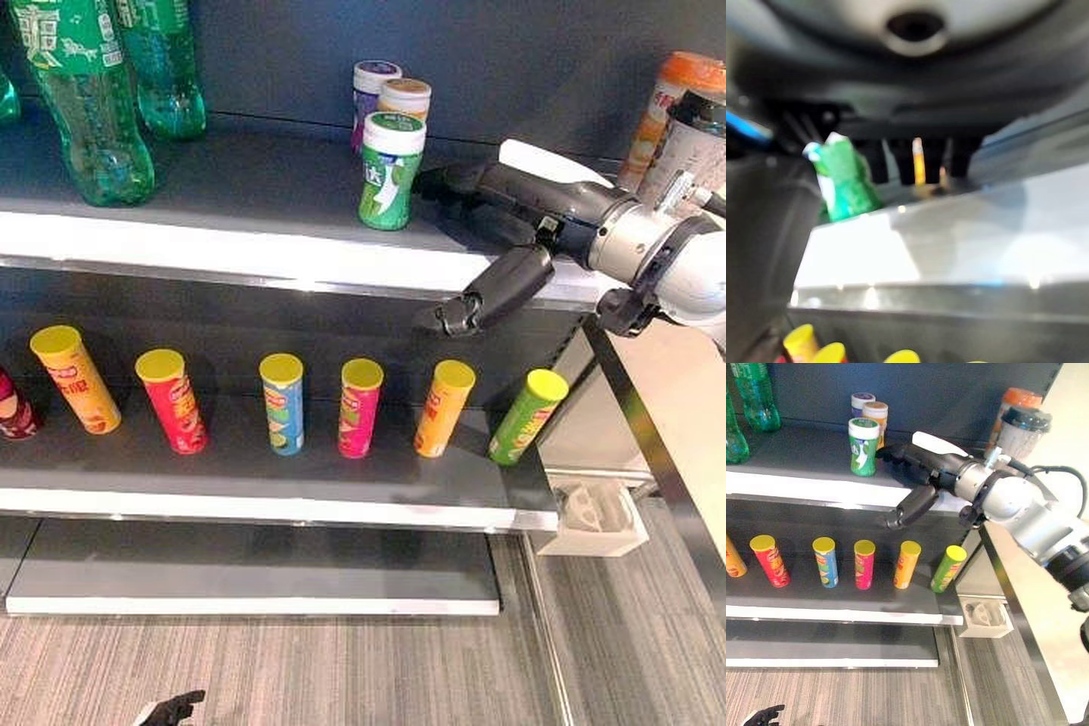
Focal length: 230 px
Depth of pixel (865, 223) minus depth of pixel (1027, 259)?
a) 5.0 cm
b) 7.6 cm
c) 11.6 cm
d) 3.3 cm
a
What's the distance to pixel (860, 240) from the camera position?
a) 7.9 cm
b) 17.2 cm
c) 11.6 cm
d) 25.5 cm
c
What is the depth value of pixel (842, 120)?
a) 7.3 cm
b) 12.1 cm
a
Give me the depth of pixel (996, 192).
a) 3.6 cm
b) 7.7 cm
b
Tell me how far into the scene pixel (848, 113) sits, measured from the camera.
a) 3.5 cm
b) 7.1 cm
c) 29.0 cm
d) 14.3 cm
b
